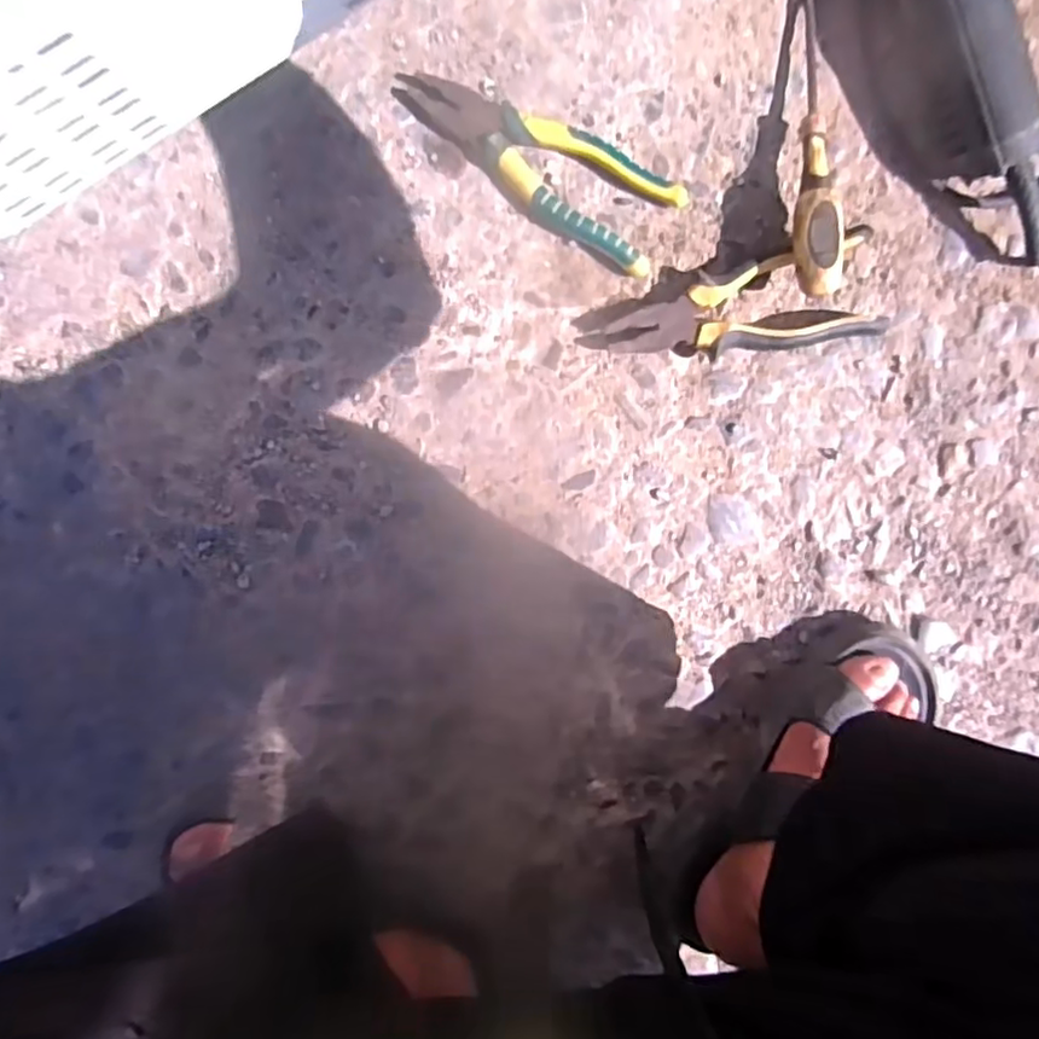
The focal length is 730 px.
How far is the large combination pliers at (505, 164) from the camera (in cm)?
49.6
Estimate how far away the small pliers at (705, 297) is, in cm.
51.2
